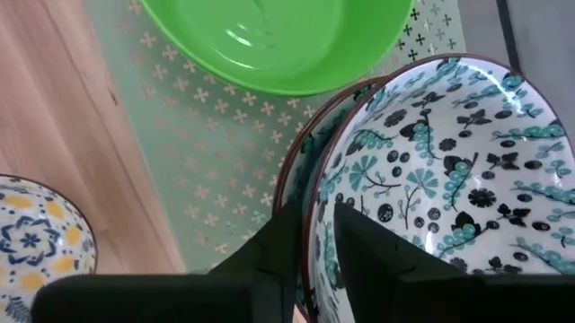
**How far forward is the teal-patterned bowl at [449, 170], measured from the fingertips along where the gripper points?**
4.2 centimeters

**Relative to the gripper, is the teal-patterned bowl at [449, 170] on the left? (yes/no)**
No

